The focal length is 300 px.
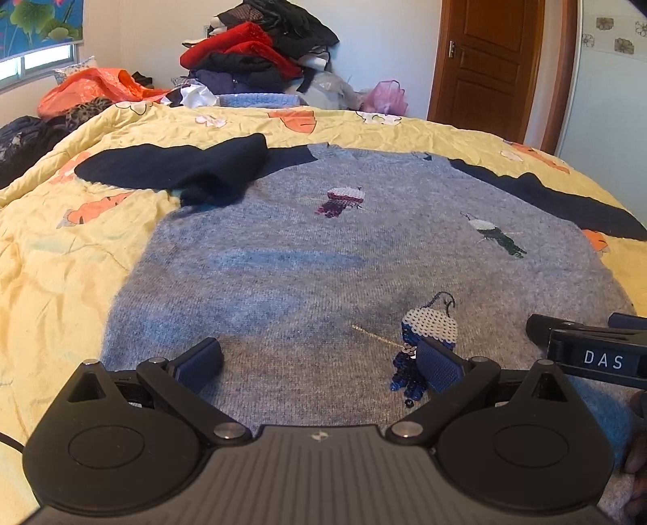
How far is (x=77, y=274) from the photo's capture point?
0.599 feet

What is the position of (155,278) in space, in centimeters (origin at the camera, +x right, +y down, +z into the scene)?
(-10.8, 0.7, 18.2)

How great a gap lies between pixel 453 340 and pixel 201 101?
0.828 metres

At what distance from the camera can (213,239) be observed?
0.713 ft

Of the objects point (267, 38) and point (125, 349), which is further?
point (267, 38)

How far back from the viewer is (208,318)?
16.1 cm

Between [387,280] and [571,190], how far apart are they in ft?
1.722

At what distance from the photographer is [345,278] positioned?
195 millimetres

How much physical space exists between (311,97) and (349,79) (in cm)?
60.4

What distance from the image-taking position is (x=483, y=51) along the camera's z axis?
1587 mm

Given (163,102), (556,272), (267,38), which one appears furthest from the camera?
(267,38)

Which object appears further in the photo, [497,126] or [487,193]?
[497,126]

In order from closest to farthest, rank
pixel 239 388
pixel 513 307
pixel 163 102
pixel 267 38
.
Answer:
pixel 239 388 → pixel 513 307 → pixel 163 102 → pixel 267 38

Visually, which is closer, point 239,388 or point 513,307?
point 239,388

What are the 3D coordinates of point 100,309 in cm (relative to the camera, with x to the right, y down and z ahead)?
(-14.3, 2.7, 16.2)

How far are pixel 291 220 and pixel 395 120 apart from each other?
473mm

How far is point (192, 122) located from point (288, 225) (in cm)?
39.8

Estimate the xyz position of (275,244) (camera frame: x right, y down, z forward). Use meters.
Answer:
(-0.030, -0.018, 0.218)

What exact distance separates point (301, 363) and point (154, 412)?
9.0 centimetres

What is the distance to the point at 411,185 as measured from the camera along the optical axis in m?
0.297

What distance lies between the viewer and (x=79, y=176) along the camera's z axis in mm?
328

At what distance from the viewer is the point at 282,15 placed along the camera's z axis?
4.356 feet

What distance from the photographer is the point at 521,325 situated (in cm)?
16.5
